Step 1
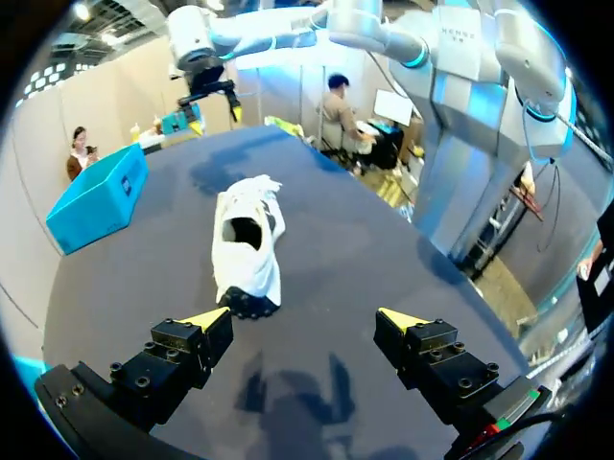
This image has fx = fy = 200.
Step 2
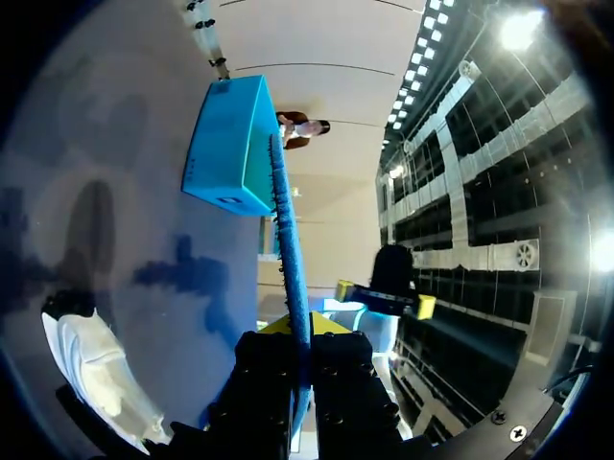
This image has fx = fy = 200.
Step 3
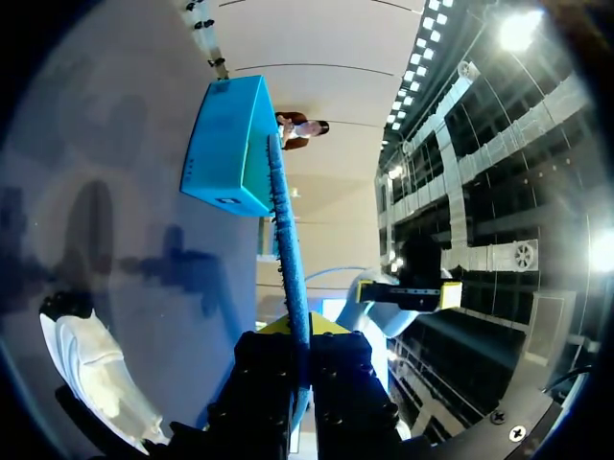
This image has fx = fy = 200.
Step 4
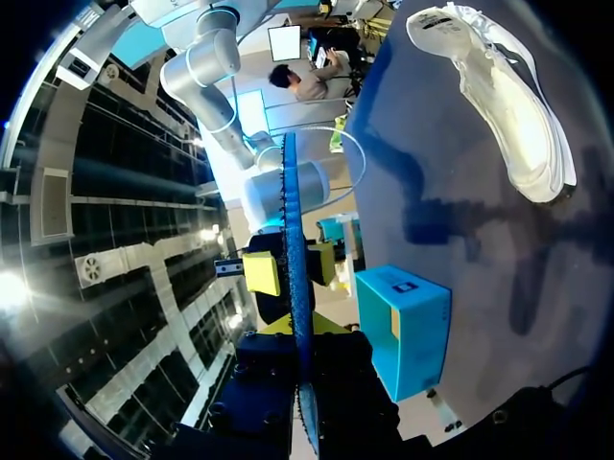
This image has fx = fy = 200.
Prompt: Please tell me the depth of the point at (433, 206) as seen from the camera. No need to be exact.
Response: 39 cm.

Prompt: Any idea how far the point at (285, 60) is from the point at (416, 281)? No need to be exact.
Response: 286 cm.

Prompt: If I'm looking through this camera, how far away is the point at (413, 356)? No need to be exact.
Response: 35 cm.

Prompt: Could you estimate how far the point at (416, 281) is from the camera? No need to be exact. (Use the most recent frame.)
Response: 47 cm.

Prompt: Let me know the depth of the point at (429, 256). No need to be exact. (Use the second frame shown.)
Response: 486 cm.

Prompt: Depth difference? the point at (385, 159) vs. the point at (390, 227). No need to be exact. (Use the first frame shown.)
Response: 186 cm.

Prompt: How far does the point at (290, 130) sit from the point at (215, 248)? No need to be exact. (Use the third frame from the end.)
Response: 177 cm.

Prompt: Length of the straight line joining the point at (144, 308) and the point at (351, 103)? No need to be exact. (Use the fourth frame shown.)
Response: 478 cm.

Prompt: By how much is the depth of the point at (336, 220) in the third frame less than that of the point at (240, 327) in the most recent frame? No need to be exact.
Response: 382 cm.

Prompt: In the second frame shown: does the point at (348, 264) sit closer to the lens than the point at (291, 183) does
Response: Yep.

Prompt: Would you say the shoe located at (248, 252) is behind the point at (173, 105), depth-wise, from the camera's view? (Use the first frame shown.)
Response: Nope.

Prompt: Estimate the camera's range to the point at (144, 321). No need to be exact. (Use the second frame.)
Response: 24 cm.

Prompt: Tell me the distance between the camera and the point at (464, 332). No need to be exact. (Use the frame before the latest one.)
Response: 303 cm.

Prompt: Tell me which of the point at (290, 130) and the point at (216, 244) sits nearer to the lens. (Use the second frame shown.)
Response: The point at (216, 244).

